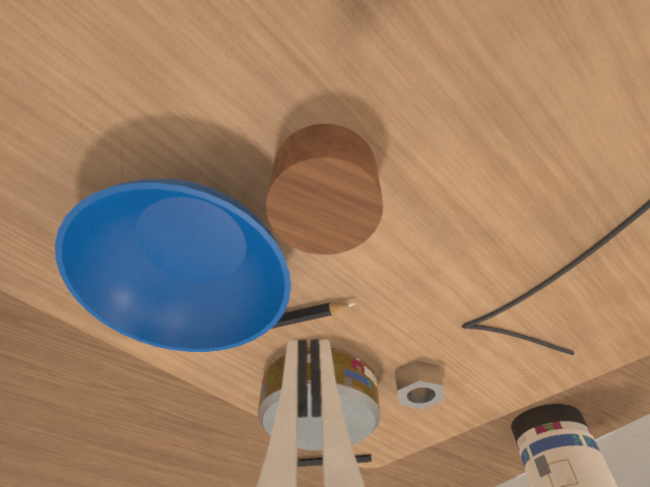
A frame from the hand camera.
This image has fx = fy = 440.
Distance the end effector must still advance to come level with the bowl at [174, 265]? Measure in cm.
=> 11.7 centimeters from the fingertips.
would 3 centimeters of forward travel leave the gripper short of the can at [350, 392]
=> Yes
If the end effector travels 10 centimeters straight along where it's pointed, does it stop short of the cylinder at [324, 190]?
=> No
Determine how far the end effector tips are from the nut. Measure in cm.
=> About 20.5 centimeters from the nut.
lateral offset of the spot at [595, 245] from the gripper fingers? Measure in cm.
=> Estimate: 15.9 centimeters to the right.
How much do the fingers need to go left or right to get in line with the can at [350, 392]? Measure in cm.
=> Maybe 2.4 centimeters to the right.
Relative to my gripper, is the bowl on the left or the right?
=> From what I can see, left.
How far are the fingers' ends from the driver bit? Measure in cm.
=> 33.1 centimeters in a straight line.
